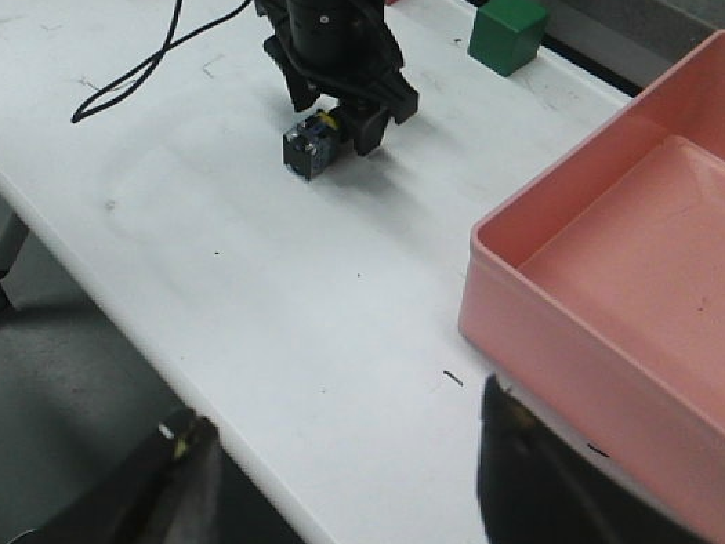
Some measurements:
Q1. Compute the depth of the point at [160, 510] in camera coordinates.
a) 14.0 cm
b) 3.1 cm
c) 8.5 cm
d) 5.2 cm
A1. c) 8.5 cm

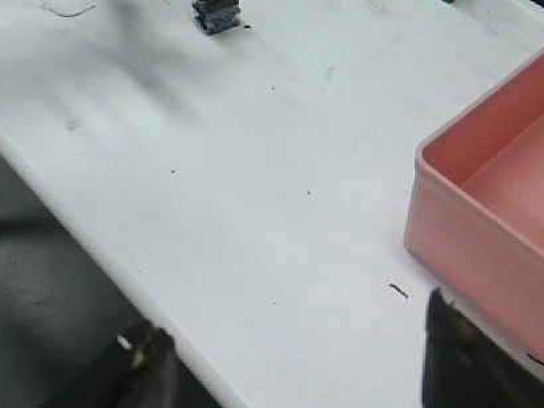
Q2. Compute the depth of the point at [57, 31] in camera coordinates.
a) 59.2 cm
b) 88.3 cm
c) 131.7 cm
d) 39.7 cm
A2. a) 59.2 cm

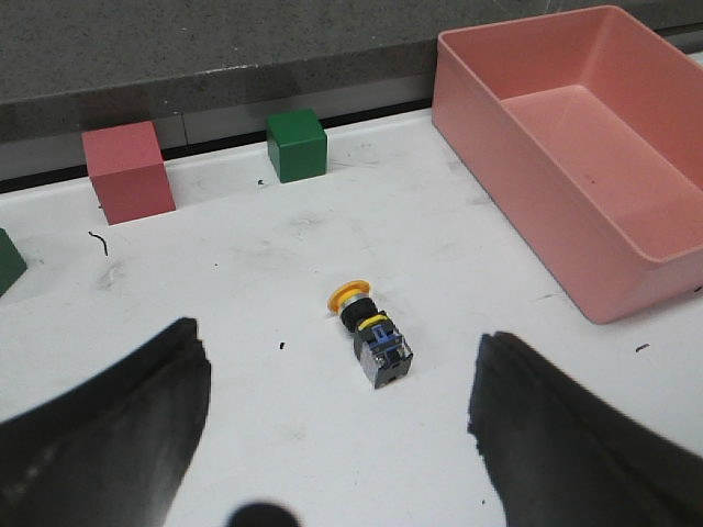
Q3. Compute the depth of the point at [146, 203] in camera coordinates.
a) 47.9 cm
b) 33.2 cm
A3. a) 47.9 cm

